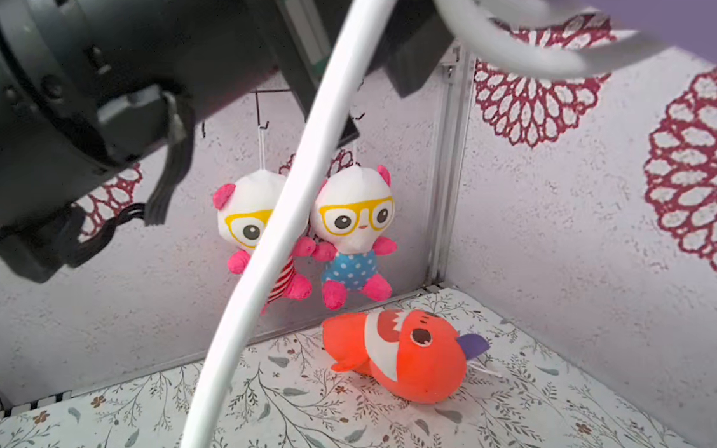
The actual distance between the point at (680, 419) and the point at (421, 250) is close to 41.3 centimeters.
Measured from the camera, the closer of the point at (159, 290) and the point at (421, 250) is the point at (159, 290).
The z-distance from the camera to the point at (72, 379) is 54.8 centimeters.
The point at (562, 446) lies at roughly 49.2 centimeters from the camera.
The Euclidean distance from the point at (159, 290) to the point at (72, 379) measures 17.6 centimeters.
